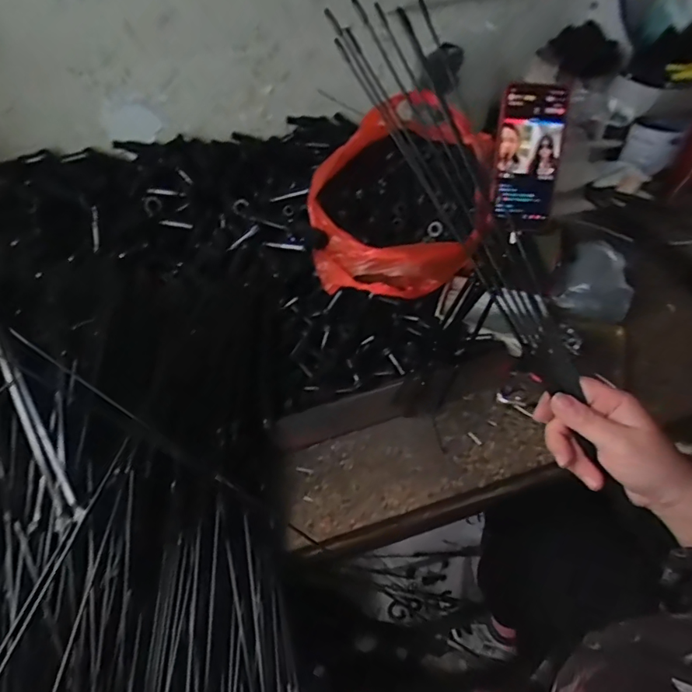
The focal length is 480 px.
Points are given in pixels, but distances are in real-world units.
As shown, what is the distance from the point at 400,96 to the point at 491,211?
202 mm

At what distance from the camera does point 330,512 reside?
0.476 metres

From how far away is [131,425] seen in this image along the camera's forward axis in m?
0.418

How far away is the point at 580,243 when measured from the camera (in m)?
0.658

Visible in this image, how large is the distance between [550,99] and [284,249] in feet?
1.192

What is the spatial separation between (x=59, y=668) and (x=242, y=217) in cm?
53.8

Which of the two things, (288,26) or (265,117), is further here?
(265,117)

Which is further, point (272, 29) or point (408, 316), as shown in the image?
point (272, 29)

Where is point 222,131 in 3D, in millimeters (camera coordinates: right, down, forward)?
(-203, -354, 794)

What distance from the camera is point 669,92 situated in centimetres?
78.1

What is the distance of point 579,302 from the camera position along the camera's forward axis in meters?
0.614

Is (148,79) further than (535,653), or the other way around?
(535,653)

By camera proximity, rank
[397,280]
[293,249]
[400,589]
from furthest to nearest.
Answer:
[400,589] > [293,249] > [397,280]

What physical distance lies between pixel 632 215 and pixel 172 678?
33.76 inches

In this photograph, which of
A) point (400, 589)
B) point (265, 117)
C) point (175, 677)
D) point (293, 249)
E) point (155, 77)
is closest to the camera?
point (175, 677)

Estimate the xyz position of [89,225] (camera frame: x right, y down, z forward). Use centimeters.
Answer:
(-36.9, -17.3, 69.1)

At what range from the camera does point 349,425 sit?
53.8cm

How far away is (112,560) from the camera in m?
0.385

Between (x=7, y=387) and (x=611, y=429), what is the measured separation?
0.490 m

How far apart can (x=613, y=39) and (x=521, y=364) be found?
0.652 meters

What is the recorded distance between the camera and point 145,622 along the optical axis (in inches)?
14.92

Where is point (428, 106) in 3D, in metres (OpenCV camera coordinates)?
(0.118, -0.342, 0.687)

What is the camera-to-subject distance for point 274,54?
2.425 ft
